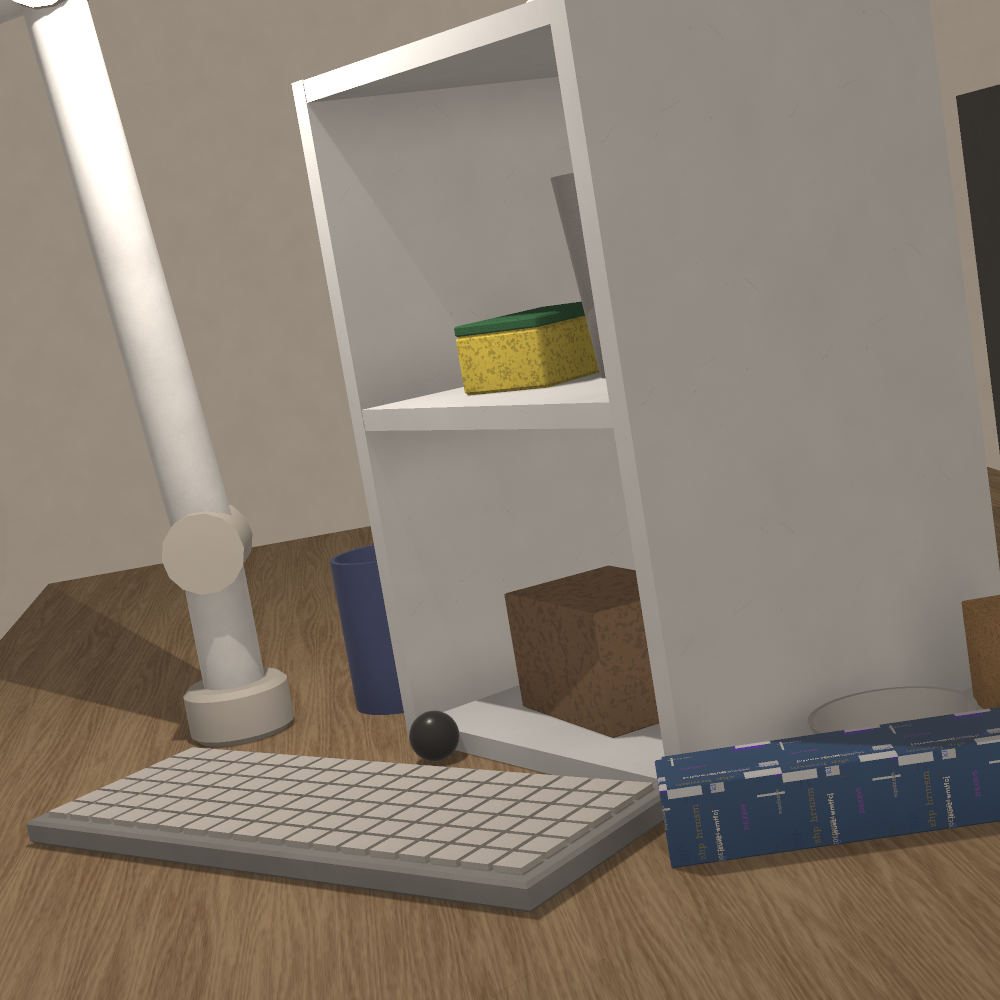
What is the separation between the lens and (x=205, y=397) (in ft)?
11.404

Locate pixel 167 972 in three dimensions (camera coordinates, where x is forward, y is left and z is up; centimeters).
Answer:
(76.7, 14.8, -21.0)

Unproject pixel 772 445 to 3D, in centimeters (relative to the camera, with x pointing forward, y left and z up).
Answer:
(88.7, -14.0, 2.8)

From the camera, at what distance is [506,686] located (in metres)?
1.097

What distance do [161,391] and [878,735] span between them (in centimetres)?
52.1

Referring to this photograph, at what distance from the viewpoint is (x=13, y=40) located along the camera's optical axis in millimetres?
3364

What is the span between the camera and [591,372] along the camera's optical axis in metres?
1.005

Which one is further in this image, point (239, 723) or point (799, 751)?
point (239, 723)

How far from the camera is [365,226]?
1027 mm

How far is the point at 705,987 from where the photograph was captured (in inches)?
26.18

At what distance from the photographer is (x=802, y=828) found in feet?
2.573

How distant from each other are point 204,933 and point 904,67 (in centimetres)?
57.9

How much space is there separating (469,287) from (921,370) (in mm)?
285

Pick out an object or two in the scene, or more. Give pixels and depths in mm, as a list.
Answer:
- keyboard [363, 823]: 870 mm
- sponge [526, 350]: 972 mm

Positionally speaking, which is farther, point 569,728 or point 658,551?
point 569,728

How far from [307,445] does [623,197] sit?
8.887 feet

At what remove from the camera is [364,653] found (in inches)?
44.66

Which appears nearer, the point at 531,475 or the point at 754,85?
the point at 754,85
